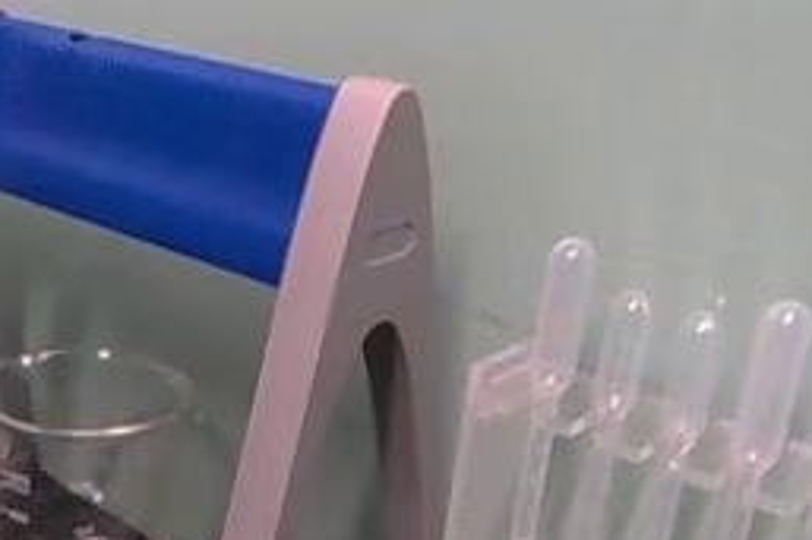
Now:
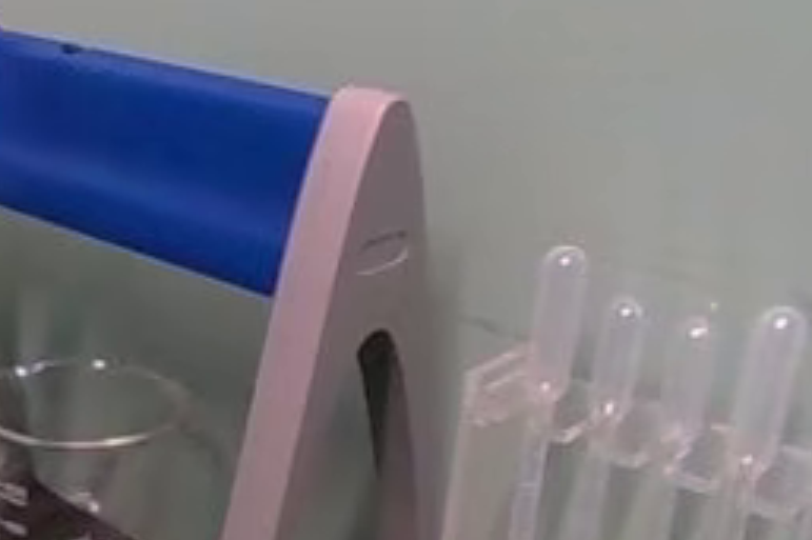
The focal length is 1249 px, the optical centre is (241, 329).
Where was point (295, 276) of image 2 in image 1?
[300, 266]
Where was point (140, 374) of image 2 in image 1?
[145, 364]
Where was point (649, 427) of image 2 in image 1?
[654, 422]
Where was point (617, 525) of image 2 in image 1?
[621, 520]
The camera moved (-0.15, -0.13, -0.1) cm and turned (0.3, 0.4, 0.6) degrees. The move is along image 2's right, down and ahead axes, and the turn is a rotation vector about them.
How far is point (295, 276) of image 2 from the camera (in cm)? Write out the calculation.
Same point in image 1: (300, 266)
Lens distortion: small
With the camera's turn undone = (300, 266) rotated by (-0.3, -0.4, -0.6) degrees = (291, 272)
Disparity in x = 291 − 295 = -4 px, too small to triangulate
Estimated depth ≈ 40.3 cm
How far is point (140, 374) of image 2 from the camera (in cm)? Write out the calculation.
Same point in image 1: (145, 364)
Lens distortion: small
With the camera's turn undone = (145, 364) rotated by (-0.3, -0.4, -0.6) degrees = (137, 372)
Disparity in x = 137 − 140 = -3 px, too small to triangulate
Estimated depth ≈ 57.5 cm
